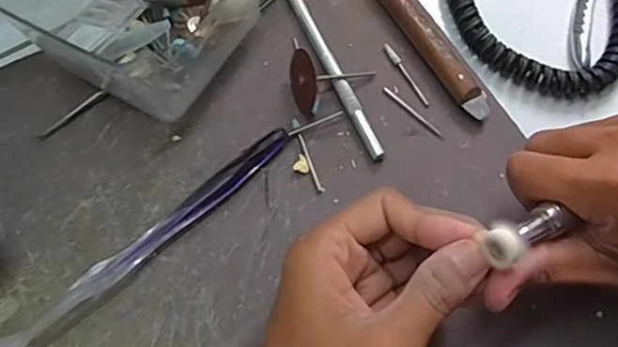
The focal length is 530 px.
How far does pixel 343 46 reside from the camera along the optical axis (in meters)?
0.30

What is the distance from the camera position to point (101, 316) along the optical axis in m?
0.26

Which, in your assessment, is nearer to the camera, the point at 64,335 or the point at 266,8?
the point at 64,335

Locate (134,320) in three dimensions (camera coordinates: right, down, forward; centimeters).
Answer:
(-8.2, 6.9, 26.2)

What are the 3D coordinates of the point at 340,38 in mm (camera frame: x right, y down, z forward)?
(19, -80, 306)

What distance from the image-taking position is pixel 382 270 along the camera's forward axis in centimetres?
24.8

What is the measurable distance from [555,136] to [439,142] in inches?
2.64

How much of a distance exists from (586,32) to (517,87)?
0.06 metres

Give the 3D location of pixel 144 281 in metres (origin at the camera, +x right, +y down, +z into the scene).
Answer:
(-0.080, 0.052, 0.266)

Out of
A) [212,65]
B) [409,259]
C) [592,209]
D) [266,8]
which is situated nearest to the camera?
[592,209]

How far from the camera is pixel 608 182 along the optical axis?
7.92 inches

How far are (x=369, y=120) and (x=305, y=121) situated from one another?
0.116 feet

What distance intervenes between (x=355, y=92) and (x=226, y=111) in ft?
0.24

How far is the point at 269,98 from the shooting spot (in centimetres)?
29.5

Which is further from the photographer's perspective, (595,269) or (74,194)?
(74,194)

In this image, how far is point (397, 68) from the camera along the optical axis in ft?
0.99

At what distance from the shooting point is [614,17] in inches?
12.30

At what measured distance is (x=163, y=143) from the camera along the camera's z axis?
287 mm

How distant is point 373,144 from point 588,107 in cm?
13.2

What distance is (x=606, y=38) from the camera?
1.011 feet

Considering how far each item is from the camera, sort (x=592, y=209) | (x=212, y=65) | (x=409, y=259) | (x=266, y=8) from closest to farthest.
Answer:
(x=592, y=209)
(x=409, y=259)
(x=212, y=65)
(x=266, y=8)
